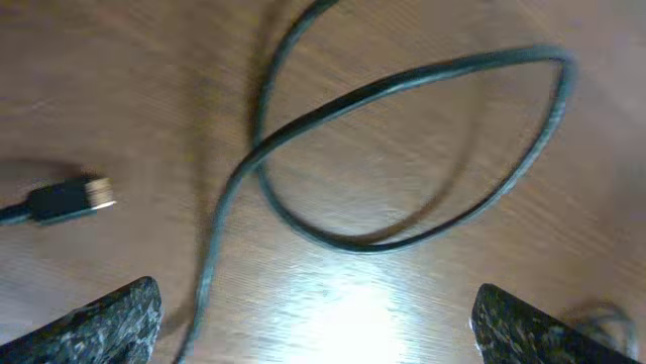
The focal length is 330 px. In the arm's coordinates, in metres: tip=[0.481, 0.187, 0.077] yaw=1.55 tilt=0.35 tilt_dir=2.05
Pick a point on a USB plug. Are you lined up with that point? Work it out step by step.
USB plug: at (74, 198)
Spot straight below the gripper: (272, 200)
Gap right in the image ≈ -0.087 m
Gap up in the image ≈ 0.012 m
Image right, in the arm's axes = (cos(yaw), sin(yaw)) = (cos(1.55), sin(1.55)) = (0.021, 1.000)
Image up, in the arm's axes = (-sin(yaw), cos(yaw)) = (-1.000, 0.021)
Move = gap right × image right + gap up × image up = -0.087 × (0.021, 1.000) + 0.012 × (-1.000, 0.021) = (-0.014, -0.087) m
New position = tip + move = (0.481, 0.187) + (-0.014, -0.087) = (0.467, 0.100) m
Length of the move = √((-0.014)² + (-0.087)²) = 0.088 m
Lined up (within 0.02 m)? 0.088 ≥ 0.02, so no
